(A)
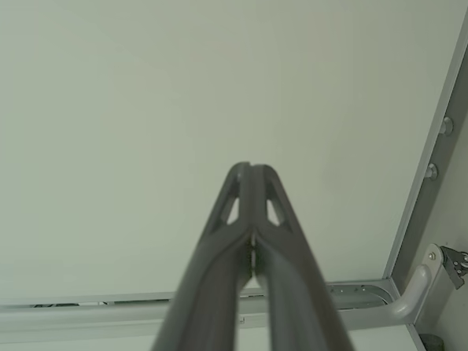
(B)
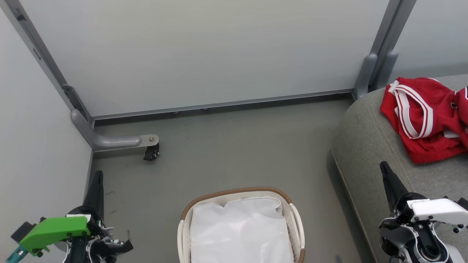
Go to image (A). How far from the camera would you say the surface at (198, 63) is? 61.8 cm
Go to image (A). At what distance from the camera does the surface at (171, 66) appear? 61.7 cm
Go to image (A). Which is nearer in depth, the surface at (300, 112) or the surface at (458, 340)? The surface at (300, 112)
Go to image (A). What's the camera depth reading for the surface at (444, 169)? 80.7 cm
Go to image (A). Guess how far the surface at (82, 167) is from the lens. 69.9 cm
